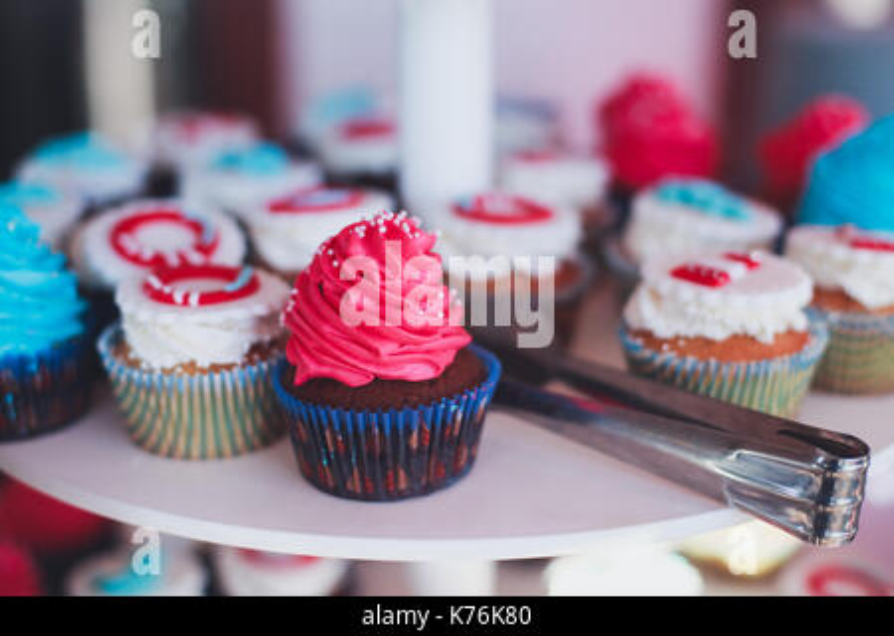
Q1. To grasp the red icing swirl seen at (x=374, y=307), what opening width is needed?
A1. 56 mm

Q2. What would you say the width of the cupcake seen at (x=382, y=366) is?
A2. 70 mm

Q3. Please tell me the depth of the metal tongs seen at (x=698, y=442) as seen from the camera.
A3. 451 mm

